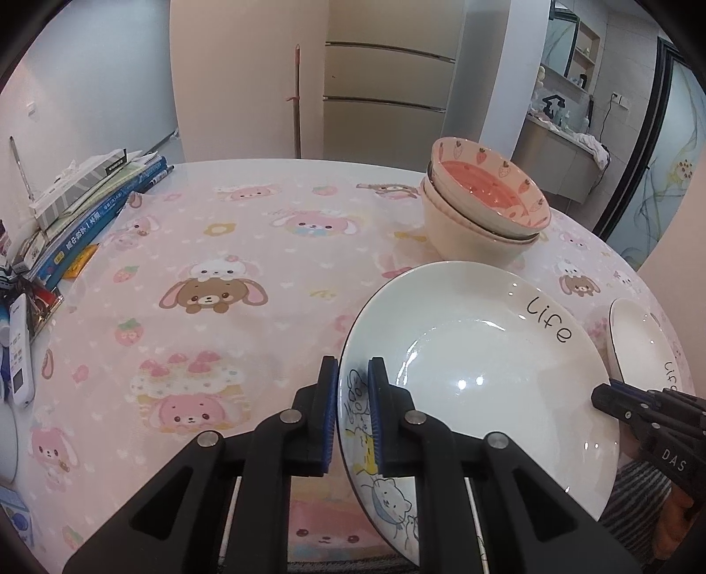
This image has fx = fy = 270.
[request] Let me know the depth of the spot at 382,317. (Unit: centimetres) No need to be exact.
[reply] Around 15 cm.
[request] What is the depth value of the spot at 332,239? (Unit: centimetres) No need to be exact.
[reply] Around 26 cm.
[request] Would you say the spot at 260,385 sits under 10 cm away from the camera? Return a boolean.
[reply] False
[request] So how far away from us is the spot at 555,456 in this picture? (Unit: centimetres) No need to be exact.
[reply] Around 12 cm.
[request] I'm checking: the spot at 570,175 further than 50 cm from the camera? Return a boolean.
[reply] True
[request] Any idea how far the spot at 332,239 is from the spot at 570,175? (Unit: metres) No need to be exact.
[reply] Around 1.82 m.
